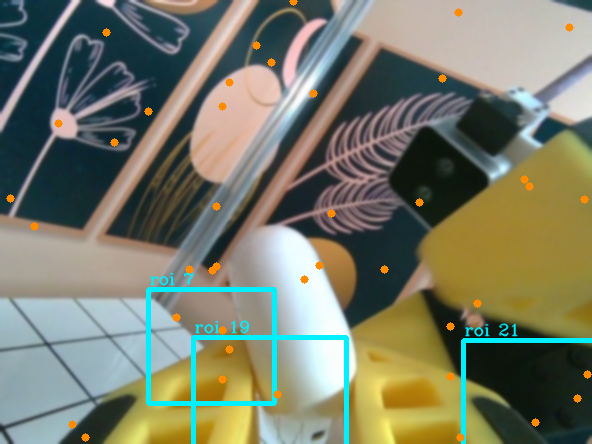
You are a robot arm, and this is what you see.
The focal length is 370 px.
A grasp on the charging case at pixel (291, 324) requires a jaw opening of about 0.8 inches.
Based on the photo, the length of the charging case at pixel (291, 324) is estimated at 1.6 inches.
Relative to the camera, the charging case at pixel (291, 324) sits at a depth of 2.7 inches.
